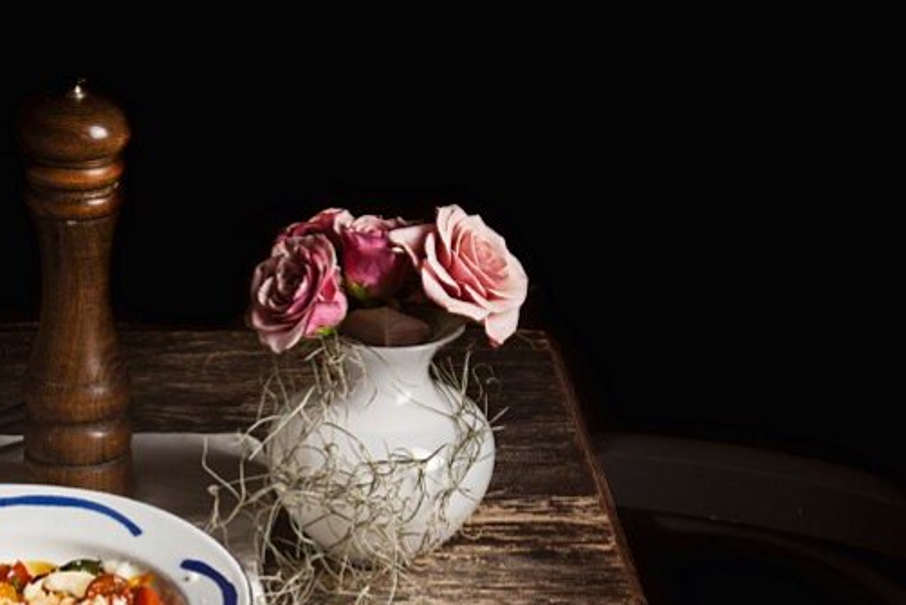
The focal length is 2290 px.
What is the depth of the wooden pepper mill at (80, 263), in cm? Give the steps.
Edge pixels: (78, 84), (75, 487)
Actual size ≈ 31.2 cm
Apparent size = √((78 - 75)² + (487 - 84)²) = 403 px
Depth = focal length × actual size / apparent size = 2290 × 31.2 / 403 = 177.3 cm
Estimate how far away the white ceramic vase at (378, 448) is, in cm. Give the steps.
Edge pixels: (378, 344), (378, 565)
Actual size ≈ 16.5 cm
Apparent size = 565 - 344 = 221 px
Depth = focal length × actual size / apparent size = 2290 × 16.5 / 221 = 171.0 cm
